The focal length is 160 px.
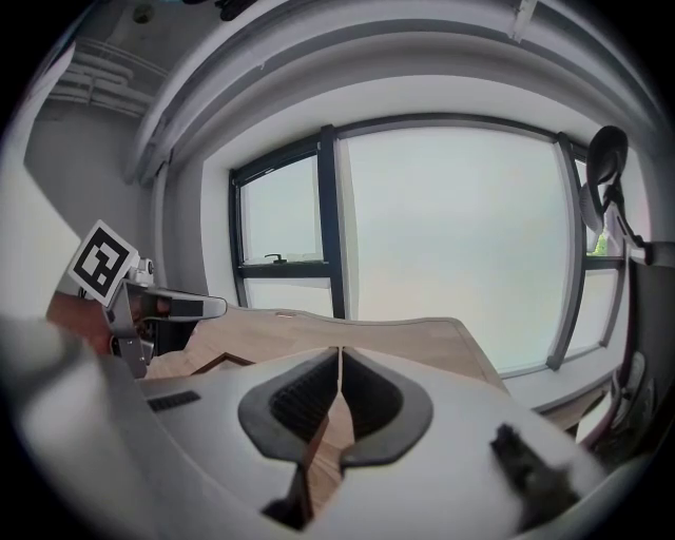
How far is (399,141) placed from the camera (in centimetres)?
77.9

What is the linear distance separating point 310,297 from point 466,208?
3.706 ft

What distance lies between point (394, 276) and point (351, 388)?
2.905 feet

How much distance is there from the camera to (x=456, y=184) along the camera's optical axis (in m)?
0.720

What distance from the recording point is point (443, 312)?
846 millimetres

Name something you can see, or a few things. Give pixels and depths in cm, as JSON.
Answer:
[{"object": "box", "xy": [224, 360], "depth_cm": 22.7}]

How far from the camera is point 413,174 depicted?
0.790 meters

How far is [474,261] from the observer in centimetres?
75.0

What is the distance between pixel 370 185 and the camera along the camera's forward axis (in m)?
0.879

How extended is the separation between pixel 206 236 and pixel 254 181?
1.903 feet

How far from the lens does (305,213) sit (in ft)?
3.398

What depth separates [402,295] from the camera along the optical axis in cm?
91.6

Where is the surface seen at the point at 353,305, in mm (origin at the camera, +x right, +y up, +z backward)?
(87, -237, -1011)

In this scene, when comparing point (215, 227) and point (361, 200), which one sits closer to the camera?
point (361, 200)

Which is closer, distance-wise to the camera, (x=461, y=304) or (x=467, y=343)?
(x=467, y=343)

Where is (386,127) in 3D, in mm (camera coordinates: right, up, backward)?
(282, 866, -762)

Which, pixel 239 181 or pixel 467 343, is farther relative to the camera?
pixel 239 181

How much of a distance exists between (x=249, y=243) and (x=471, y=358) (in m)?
1.513
